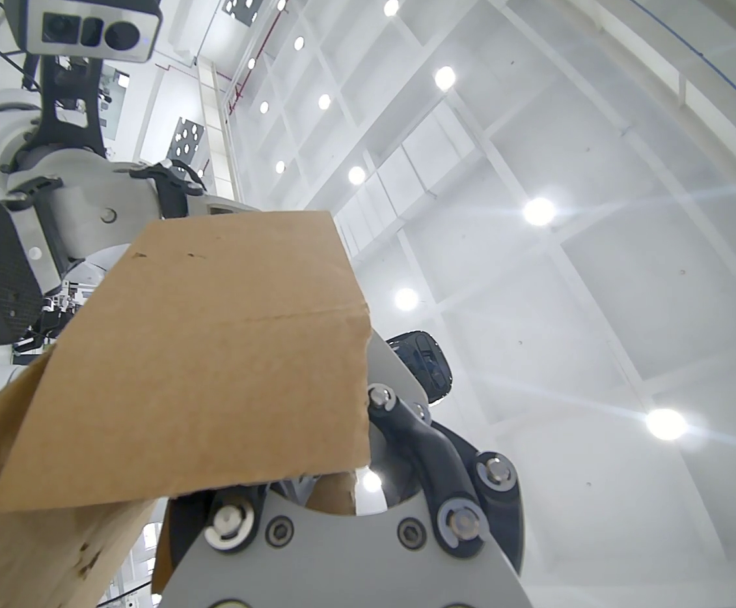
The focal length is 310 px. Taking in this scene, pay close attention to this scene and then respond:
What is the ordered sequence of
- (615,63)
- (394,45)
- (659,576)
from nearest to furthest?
(659,576)
(615,63)
(394,45)

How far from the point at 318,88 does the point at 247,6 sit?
10.115ft

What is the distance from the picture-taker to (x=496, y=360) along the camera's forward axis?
4.054 meters

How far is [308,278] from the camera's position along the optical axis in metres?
0.087

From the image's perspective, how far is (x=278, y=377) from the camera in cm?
6.2

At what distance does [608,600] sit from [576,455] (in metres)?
1.552

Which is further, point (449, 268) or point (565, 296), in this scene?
point (449, 268)

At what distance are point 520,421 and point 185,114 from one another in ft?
30.874

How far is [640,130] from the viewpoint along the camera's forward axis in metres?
3.343

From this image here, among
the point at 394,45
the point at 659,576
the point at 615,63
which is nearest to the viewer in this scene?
the point at 659,576

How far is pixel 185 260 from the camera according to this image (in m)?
0.092

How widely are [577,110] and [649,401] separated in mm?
3262

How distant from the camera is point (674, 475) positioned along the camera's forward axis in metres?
2.924

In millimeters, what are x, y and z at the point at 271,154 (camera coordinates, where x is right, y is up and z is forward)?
(-2278, 3554, 7275)

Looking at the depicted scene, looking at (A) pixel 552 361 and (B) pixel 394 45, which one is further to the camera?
(B) pixel 394 45

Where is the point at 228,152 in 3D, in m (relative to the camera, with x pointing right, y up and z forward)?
(-3.476, 3.805, 7.560)

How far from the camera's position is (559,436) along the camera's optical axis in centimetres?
360.7

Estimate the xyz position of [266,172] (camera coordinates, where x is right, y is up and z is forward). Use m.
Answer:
(-2.434, 3.164, 7.368)

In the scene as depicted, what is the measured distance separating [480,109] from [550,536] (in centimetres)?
546.7

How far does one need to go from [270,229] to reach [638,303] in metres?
4.258

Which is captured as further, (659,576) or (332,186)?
(332,186)

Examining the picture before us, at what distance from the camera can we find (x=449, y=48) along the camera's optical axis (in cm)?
463.3

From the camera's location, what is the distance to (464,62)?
451.7 centimetres
